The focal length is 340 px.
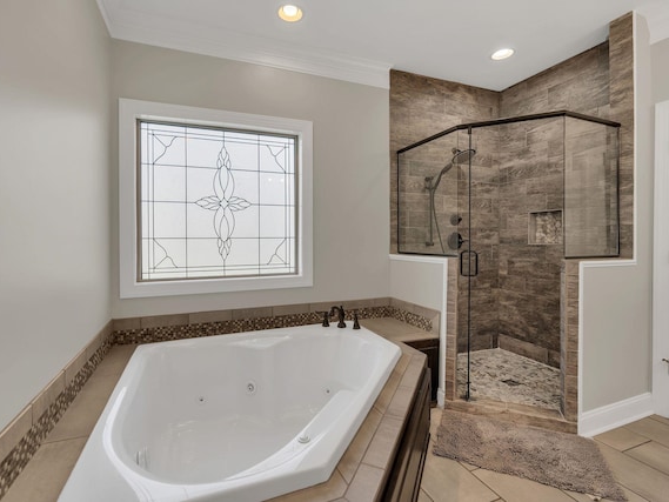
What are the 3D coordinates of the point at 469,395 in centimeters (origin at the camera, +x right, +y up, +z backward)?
(94, -100, -240)

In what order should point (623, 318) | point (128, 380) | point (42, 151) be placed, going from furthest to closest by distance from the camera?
point (623, 318), point (128, 380), point (42, 151)

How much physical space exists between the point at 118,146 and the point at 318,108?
140 centimetres

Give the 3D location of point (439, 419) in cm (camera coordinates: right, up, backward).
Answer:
(68, -109, -224)

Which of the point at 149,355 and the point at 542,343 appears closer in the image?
the point at 149,355

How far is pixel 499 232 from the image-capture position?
3.41 m

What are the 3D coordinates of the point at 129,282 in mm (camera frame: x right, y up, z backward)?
(-1307, -202, -2171)

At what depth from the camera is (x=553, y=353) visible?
303 centimetres

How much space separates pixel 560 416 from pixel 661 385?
817 millimetres

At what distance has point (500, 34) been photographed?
2.47 meters

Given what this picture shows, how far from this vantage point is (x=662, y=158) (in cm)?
230

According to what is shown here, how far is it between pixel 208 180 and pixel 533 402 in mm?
2730

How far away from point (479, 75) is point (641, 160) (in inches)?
57.6

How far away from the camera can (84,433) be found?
3.96 ft

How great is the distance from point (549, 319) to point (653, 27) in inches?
87.4

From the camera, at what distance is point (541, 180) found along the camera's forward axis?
288 centimetres

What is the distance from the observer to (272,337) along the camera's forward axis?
7.28ft

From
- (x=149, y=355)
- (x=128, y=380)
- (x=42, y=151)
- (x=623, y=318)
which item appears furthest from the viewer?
(x=623, y=318)

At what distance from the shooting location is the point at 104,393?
5.00 ft

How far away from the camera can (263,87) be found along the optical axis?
248 cm

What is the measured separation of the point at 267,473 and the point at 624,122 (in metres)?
2.96

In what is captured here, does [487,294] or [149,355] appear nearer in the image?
[149,355]

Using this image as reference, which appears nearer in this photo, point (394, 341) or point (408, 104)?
point (394, 341)
